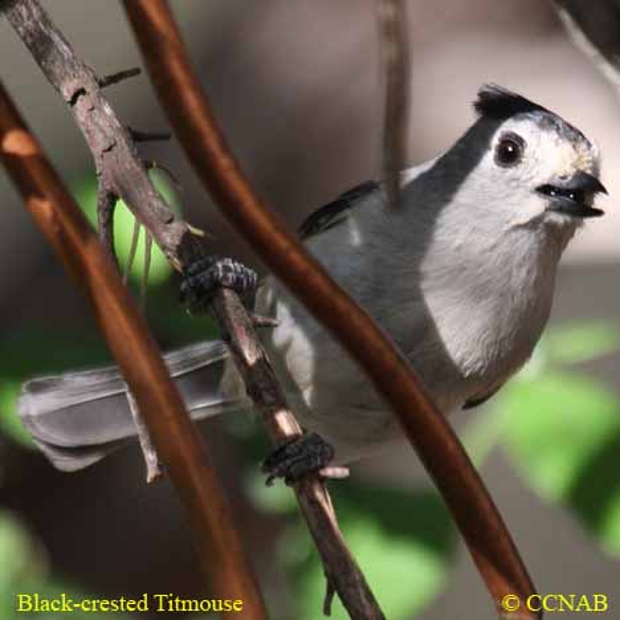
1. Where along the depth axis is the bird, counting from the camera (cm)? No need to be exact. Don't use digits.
thirty-six centimetres
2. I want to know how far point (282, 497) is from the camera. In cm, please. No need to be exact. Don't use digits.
thirty-three centimetres
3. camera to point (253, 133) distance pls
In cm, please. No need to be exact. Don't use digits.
fifty centimetres
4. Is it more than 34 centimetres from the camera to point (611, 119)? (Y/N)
Y
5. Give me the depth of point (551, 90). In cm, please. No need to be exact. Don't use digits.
forty-eight centimetres
